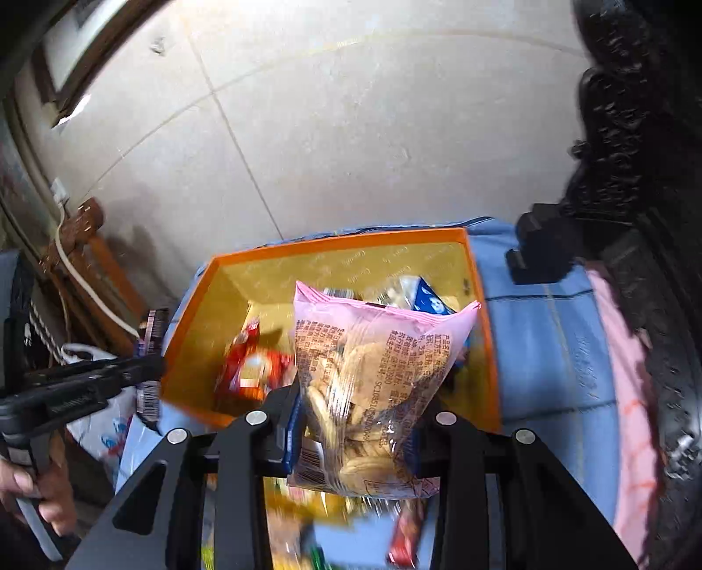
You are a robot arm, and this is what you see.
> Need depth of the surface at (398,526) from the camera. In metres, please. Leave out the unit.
0.188
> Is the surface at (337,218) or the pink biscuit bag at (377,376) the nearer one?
pink biscuit bag at (377,376)
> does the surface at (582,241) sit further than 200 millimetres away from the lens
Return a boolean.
true
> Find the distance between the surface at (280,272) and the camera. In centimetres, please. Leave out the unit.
36.0
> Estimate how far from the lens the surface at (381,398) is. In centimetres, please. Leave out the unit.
7.9
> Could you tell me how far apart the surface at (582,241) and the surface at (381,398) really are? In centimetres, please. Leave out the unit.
37.0
